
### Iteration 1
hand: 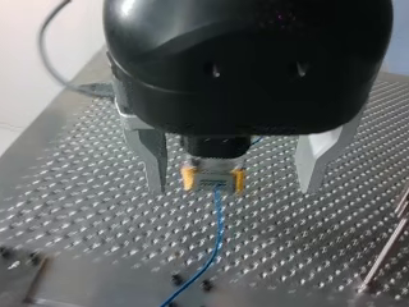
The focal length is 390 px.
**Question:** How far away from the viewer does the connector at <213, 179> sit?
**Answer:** About 41 cm.

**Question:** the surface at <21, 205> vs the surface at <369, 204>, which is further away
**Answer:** The surface at <369, 204>.


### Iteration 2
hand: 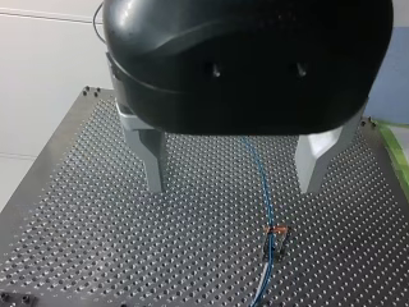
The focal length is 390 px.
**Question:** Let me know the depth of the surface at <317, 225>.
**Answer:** About 74 cm.

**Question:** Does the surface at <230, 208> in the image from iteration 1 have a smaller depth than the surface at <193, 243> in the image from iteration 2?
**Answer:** Yes.

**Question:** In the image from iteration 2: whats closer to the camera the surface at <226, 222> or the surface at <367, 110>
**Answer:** The surface at <226, 222>.

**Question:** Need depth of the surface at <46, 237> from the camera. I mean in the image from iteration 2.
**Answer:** About 66 cm.

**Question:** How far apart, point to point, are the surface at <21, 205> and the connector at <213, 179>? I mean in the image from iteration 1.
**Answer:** About 22 cm.

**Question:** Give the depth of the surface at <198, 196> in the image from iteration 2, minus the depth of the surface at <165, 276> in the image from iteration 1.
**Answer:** 39 cm.

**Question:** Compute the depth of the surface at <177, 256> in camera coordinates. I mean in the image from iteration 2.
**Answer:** About 65 cm.

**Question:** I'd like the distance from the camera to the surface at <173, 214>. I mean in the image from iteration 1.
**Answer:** About 46 cm.

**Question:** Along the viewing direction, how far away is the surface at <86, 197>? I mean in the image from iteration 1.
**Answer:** About 46 cm.

